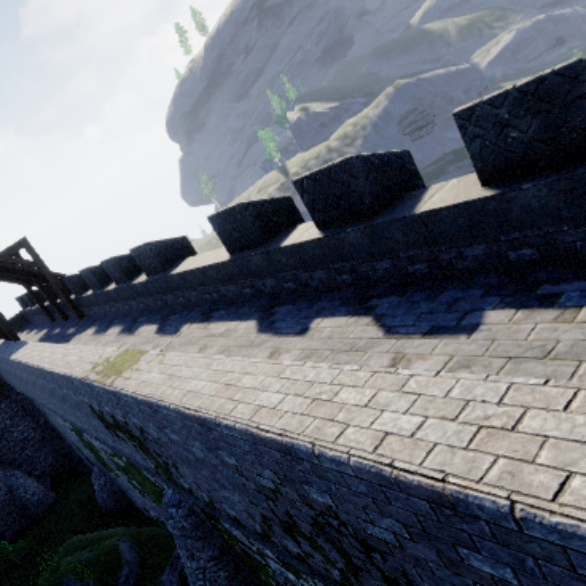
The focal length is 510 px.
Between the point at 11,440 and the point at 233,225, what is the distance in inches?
1147

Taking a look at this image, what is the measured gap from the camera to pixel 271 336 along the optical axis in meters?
8.97

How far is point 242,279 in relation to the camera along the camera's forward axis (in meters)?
11.1

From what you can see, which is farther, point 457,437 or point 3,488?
point 3,488

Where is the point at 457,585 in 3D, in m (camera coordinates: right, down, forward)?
(1.12, 2.02, 3.50)

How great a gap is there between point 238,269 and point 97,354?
3458mm

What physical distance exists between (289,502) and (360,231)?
443 cm

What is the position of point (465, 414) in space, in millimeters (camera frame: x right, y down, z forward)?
(1060, 781, 3317)

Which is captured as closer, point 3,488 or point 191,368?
point 191,368

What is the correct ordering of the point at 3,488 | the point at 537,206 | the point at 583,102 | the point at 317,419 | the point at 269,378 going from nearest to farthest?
the point at 317,419, the point at 269,378, the point at 583,102, the point at 537,206, the point at 3,488

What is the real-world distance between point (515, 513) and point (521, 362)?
282cm

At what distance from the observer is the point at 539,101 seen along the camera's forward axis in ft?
19.1

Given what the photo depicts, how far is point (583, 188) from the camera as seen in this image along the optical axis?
573cm

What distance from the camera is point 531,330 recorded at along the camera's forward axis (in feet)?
18.3

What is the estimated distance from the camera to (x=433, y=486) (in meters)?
2.96

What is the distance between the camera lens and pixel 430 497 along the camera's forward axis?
303cm

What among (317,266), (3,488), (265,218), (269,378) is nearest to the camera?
(269,378)

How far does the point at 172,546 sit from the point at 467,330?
48.6ft

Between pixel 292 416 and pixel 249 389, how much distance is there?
960 millimetres

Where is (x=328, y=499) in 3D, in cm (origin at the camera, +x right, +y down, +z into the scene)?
(29, 172, 415)

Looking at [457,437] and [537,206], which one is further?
[537,206]

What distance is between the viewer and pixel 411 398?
3.72 m

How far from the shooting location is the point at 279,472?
4.57 metres
